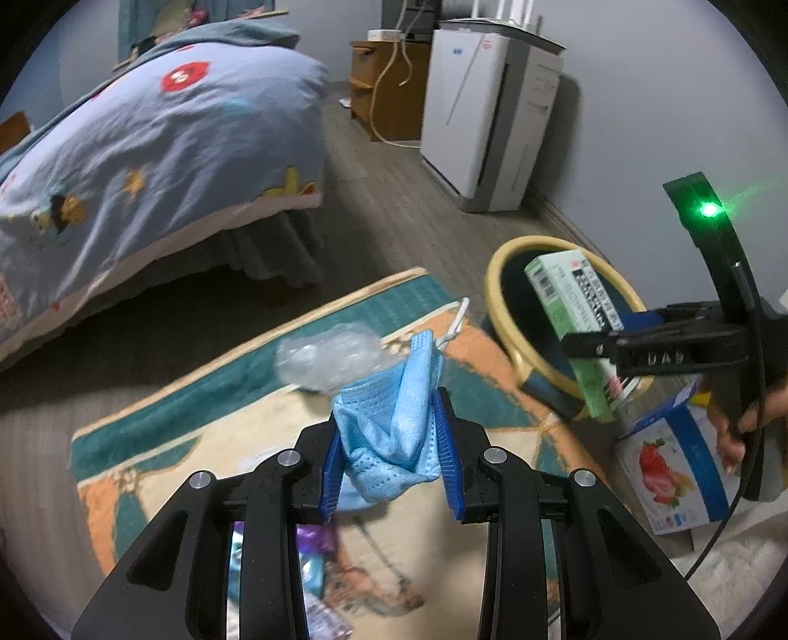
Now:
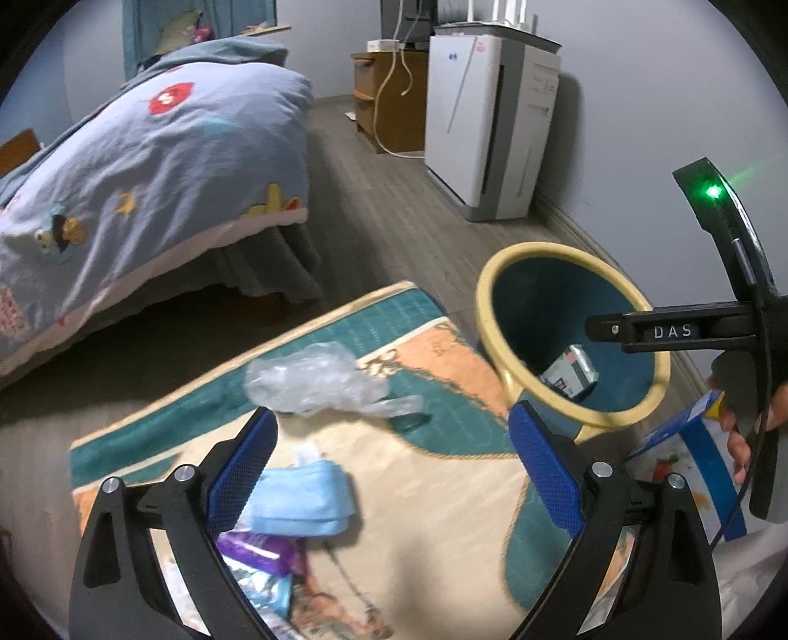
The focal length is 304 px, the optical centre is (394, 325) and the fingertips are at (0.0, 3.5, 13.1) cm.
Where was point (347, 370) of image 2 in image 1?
[376, 349]
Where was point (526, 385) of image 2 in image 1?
[535, 365]
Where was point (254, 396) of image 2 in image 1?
[283, 375]
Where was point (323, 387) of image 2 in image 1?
[353, 365]
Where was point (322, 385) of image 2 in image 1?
[352, 363]
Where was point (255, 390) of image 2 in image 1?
[285, 369]
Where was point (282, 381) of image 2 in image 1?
[313, 360]
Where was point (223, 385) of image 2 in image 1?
[244, 365]
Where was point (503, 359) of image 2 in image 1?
[513, 341]
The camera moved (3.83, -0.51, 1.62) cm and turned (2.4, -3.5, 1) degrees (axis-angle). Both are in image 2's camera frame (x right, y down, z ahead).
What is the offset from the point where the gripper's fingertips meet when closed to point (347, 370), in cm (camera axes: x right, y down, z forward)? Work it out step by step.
In image 1: (376, 349)
Lens distortion: small
Corrected for the turn = (376, 349) rotated by (-2.4, 3.5, -1) degrees = (395, 362)
Disparity in x = 395 - 347 = 48 px
Pixels from centre = 395 - 394 = 1 px
Depth = (focal length × move right - pixels from centre × move ahead) / disparity = (304 × 3.83 - 1 × 1.62) / 48 = (1164.32 - 1.62) / 48 = 1162.7 / 48 = 24.2 cm
Right of the camera = (x - centre x) × depth / focal length = (347 - 394) × 24.2 / 304 = -3.7 cm
Down from the camera = (y - centre y) × depth / focal length = (370 - 325) × 24.2 / 304 = 3.6 cm
From the fingertips = (right, down, depth) - fingertips = (-3.7, 3.6, 24.2) - (0.0, 3.5, 13.1) = (-3.7, 0.1, 11.1) cm
Between the fingers? no
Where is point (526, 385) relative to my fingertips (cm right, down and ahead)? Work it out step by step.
In image 1: (535, 365)
Lens distortion: too large to triangulate
Depth ≈ 23.6 cm
Right of the camera ≈ 11.1 cm
Down from the camera ≈ 5.0 cm
From the fingertips = (right, down, depth) - fingertips = (11.1, 5.0, 23.6) - (0.0, 3.5, 13.1) = (11.1, 1.5, 10.5) cm
Between the fingers? no
